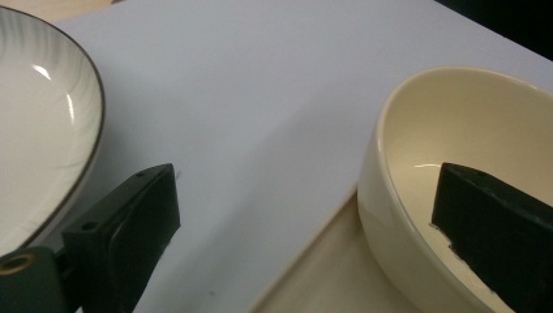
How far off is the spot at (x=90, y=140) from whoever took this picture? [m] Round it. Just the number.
0.13

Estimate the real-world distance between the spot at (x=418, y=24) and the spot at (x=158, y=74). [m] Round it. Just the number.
0.25

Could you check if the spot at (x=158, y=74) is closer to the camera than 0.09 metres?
No

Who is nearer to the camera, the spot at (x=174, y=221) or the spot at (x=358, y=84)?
spot at (x=174, y=221)

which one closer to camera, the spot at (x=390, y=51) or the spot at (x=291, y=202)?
spot at (x=291, y=202)

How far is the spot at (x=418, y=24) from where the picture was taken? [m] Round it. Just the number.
0.28

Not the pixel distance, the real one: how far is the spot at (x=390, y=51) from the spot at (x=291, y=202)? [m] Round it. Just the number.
0.18

